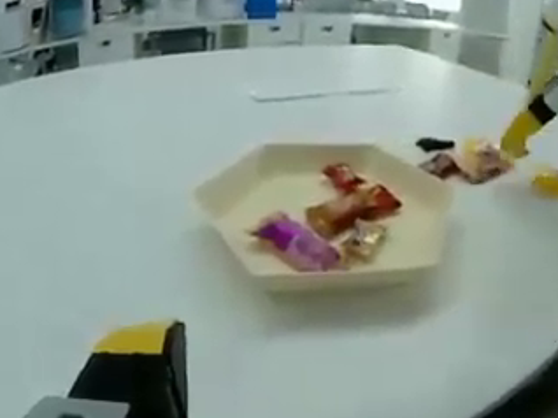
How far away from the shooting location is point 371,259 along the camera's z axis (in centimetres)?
27.2

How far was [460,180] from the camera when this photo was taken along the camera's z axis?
0.382m

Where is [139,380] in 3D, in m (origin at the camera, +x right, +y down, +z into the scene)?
(-0.039, 0.045, 0.086)

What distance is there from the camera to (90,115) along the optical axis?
1.951 feet

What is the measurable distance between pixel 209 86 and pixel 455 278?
0.629 m

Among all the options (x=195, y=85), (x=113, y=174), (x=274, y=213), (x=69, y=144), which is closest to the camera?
(x=274, y=213)

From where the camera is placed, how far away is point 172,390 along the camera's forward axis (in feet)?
0.296

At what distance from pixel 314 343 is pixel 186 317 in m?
0.086

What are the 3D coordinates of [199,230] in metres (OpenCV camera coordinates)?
(-0.070, 0.020, 0.317)

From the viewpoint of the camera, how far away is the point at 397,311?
233 millimetres

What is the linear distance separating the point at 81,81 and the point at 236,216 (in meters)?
0.784

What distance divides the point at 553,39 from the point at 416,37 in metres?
3.304

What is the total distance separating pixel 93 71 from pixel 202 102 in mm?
558

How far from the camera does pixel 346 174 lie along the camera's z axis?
0.360 m

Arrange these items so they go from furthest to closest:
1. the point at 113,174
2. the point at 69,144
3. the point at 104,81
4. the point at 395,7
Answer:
the point at 395,7, the point at 104,81, the point at 69,144, the point at 113,174

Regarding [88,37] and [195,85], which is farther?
[88,37]

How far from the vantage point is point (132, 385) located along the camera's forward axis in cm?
8.4

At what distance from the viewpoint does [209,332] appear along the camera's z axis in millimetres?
225

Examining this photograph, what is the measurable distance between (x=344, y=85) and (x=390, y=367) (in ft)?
2.113

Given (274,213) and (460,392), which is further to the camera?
(274,213)

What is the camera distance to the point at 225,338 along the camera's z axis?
22.2cm

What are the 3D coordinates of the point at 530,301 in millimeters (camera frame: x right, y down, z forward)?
(179, 74, 221)

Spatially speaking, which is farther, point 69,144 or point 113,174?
point 69,144
